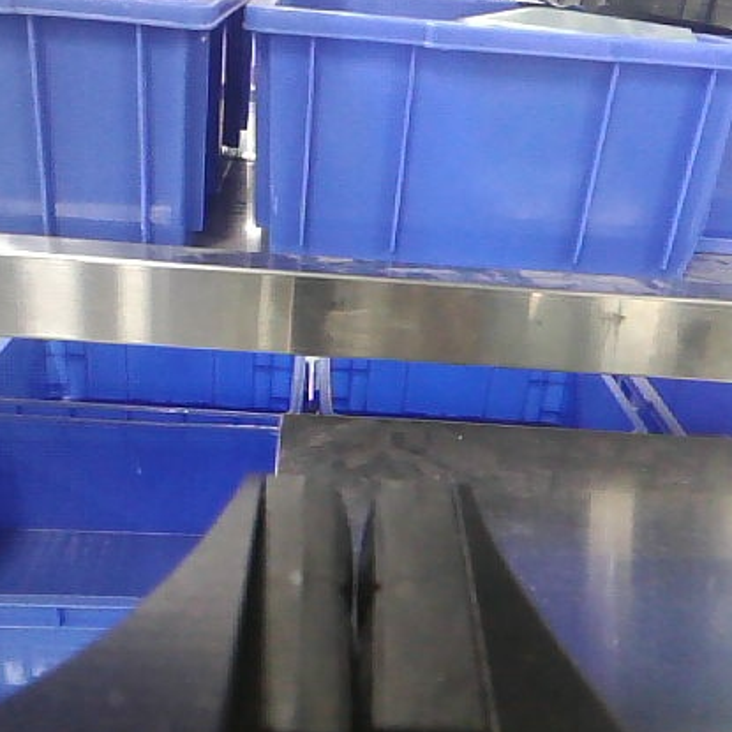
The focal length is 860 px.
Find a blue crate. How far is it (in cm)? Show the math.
Location: (496, 147)
Endpoints: (257, 114), (719, 156)
Size in the image = sqrt((719 - 257)**2 + (156 - 114)**2) = 464 px
Physical size ~ 31.9 cm
Distance from the camera = focal length * physical size / size in the image = 860 * 31.9 / 464 = 59.1 cm
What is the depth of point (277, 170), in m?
0.602
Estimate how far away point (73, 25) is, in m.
0.543
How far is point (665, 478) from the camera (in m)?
0.556
